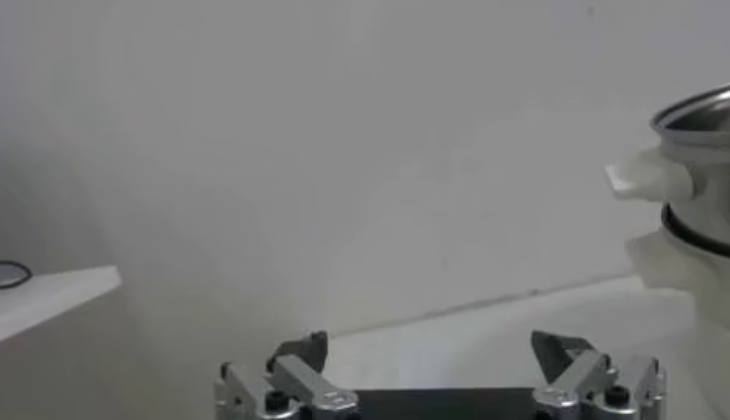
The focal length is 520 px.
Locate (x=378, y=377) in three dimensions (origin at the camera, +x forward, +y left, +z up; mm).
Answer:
(567, -15, -185)

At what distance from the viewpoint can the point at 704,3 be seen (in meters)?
0.549

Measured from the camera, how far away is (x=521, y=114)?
2.017ft

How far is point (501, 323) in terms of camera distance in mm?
602

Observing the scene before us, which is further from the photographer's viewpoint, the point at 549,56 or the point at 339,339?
the point at 339,339

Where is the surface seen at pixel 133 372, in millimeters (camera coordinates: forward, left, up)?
(823, 362, -255)

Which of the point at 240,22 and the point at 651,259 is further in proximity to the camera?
the point at 240,22

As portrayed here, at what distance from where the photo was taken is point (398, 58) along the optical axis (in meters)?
0.634

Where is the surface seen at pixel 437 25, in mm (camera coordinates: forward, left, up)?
(616, -88, 219)

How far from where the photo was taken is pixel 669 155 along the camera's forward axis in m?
0.312

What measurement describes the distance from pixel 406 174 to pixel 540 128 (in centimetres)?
17.4

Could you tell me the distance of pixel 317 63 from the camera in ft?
2.155

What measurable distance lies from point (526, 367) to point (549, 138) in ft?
0.909

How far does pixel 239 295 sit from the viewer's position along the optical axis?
2.466 feet

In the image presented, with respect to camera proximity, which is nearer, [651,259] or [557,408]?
[557,408]

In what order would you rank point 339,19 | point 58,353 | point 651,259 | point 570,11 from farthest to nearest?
point 58,353 → point 339,19 → point 570,11 → point 651,259

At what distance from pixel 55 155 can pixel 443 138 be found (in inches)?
21.96

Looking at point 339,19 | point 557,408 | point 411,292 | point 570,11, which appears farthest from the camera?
point 411,292

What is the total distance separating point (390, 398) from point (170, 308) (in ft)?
2.233

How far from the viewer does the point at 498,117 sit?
0.622 metres

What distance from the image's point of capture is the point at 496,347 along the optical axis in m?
0.552

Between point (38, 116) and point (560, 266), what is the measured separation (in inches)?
29.58

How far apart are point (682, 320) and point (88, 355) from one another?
0.838m
